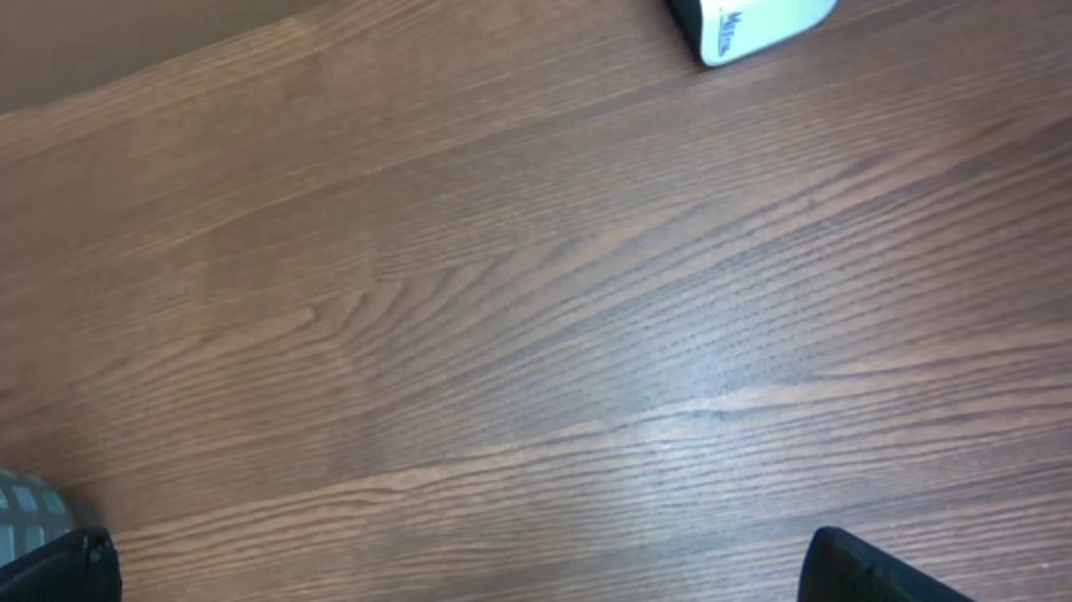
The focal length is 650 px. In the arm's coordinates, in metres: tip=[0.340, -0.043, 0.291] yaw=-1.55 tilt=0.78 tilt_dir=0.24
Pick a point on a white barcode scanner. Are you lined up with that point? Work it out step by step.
White barcode scanner: at (741, 11)
Going straight down, the gripper lands at: (557, 543)
Gap right in the image ≈ 0.127 m
Gap up in the image ≈ 0.307 m
Image right, in the arm's axes = (cos(yaw), sin(yaw)) = (cos(-1.55), sin(-1.55)) = (0.021, -1.000)
Image up, in the arm's axes = (-sin(yaw), cos(yaw)) = (1.000, 0.021)
Move = gap right × image right + gap up × image up = 0.127 × (0.021, -1.000) + 0.307 × (1.000, 0.021) = (0.310, -0.121) m
Goal = tip + move = (0.340, -0.043) + (0.310, -0.121) = (0.650, -0.164) m
Length of the move = √(0.310² + (-0.121)²) = 0.333 m
Lined up (within 0.02 m)? 0.333 ≥ 0.02, so no
